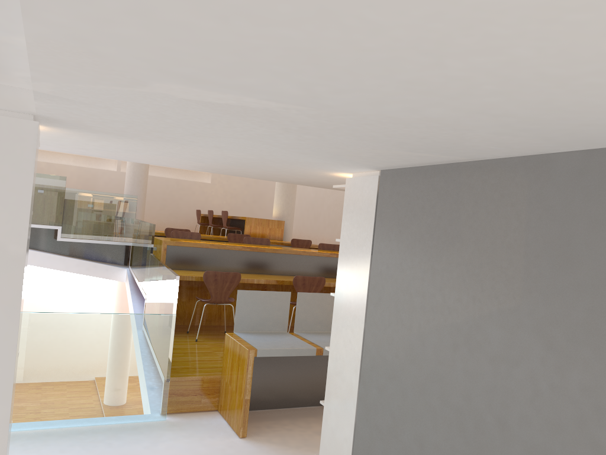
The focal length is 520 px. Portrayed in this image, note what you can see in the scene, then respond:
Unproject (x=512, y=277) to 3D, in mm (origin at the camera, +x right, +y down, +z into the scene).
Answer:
(783, 187, 1964)

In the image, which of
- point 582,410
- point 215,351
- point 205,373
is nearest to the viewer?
point 582,410

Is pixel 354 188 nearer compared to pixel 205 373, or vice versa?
pixel 354 188

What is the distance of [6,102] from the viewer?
2.02 metres

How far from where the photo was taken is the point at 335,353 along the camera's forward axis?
307cm

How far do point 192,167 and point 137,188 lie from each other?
700cm

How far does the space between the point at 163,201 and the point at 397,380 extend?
34.9ft

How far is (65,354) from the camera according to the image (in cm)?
347

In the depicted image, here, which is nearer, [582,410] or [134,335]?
[582,410]

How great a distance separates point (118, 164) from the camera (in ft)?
39.1

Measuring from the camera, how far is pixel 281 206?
1026cm

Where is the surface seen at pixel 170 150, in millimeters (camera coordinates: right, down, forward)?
(-728, -420, 2876)

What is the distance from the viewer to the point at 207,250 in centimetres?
594

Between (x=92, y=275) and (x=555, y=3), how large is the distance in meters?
8.46

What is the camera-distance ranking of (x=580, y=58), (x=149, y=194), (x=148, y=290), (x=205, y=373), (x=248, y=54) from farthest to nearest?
(x=149, y=194) → (x=148, y=290) → (x=205, y=373) → (x=248, y=54) → (x=580, y=58)

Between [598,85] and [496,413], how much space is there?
4.42 feet

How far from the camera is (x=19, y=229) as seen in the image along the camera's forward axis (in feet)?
6.87

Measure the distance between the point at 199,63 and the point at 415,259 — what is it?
1.59 metres

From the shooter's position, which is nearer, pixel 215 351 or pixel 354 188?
pixel 354 188

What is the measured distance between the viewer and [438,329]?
230 cm

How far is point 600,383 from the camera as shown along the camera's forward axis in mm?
1624

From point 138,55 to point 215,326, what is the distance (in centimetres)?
502

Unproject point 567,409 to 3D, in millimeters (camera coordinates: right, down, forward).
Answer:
(865, 594, 1714)
